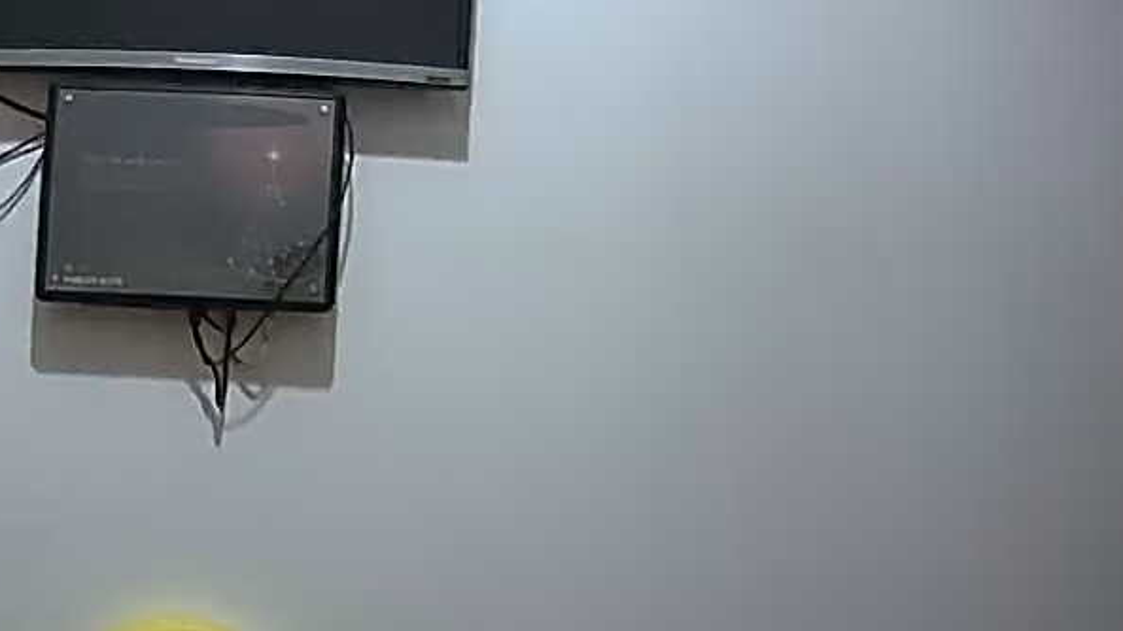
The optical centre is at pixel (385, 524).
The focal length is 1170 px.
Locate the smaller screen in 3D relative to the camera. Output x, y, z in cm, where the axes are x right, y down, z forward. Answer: -26.8, -36.6, 147.6
